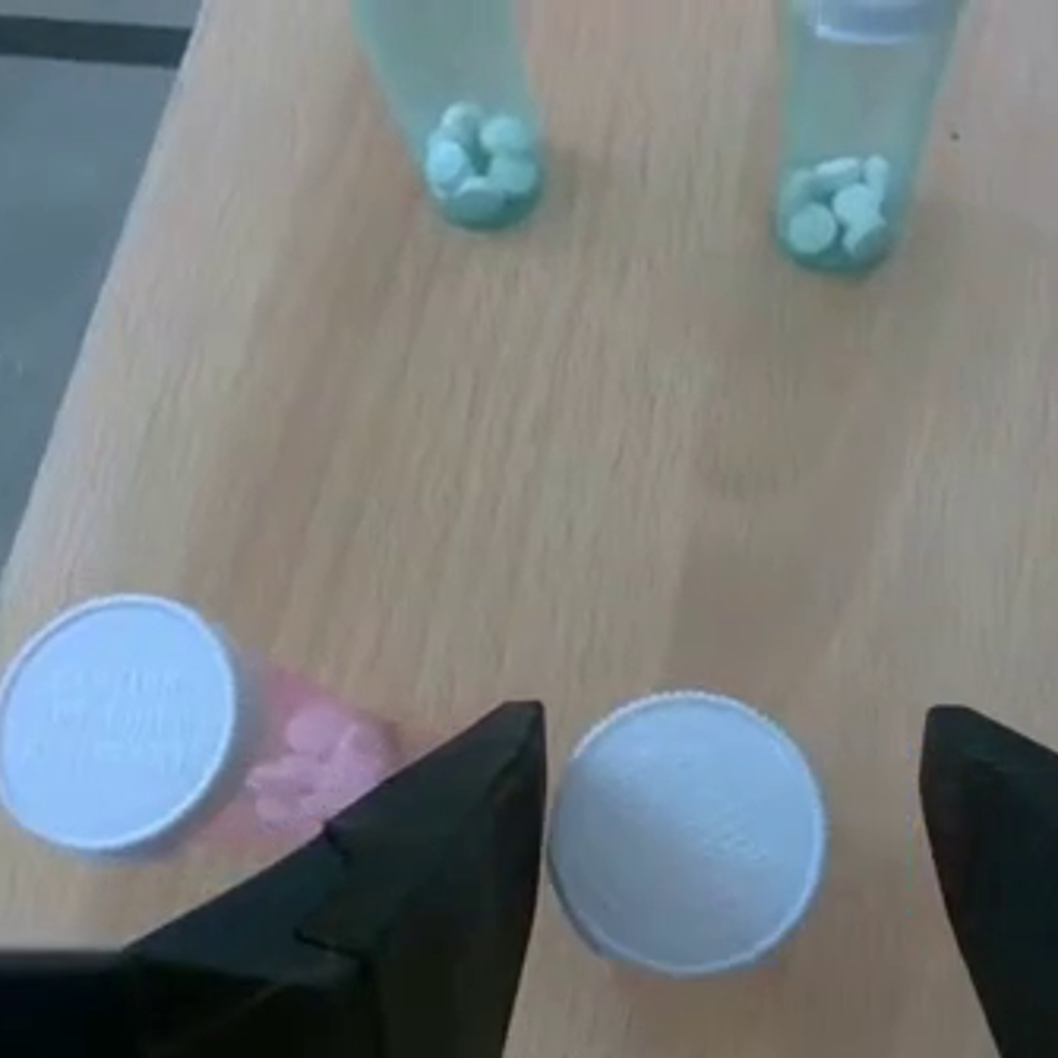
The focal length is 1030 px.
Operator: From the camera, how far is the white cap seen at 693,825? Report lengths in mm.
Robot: The depth is 97 mm.
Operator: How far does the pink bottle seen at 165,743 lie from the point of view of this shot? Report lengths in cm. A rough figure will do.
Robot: The depth is 10 cm.
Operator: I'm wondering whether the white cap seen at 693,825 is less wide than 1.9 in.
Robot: Yes.
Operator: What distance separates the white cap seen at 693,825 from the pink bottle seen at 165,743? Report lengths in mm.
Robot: I get 52 mm.
